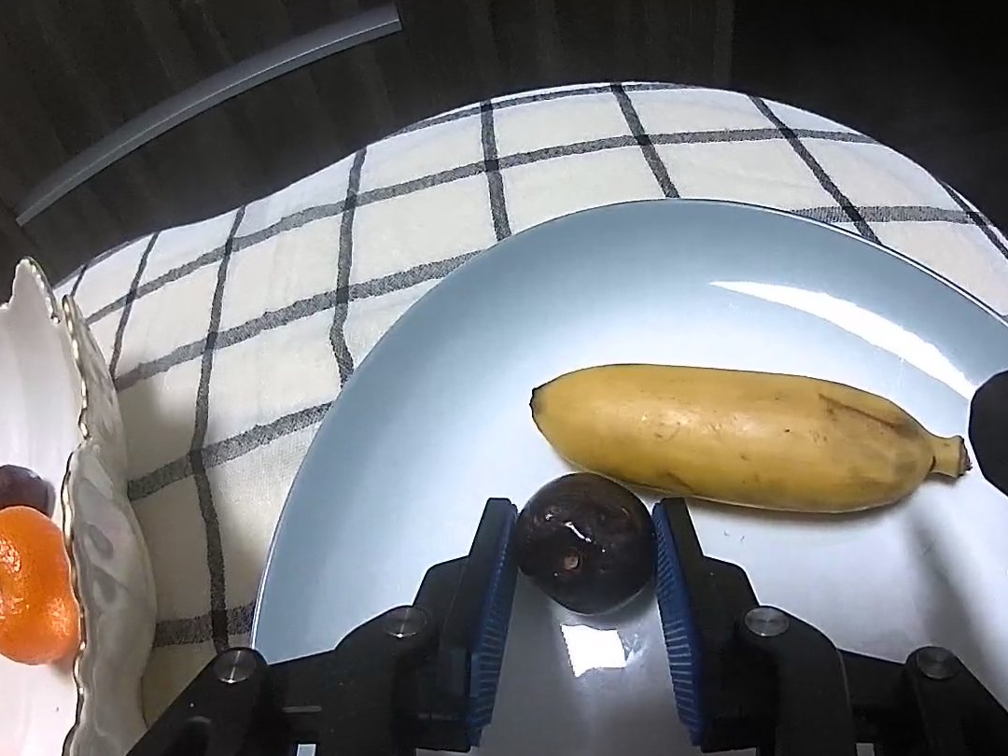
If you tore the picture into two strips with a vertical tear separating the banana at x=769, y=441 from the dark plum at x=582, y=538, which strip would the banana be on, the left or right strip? right
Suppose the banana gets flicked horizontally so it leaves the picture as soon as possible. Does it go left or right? right
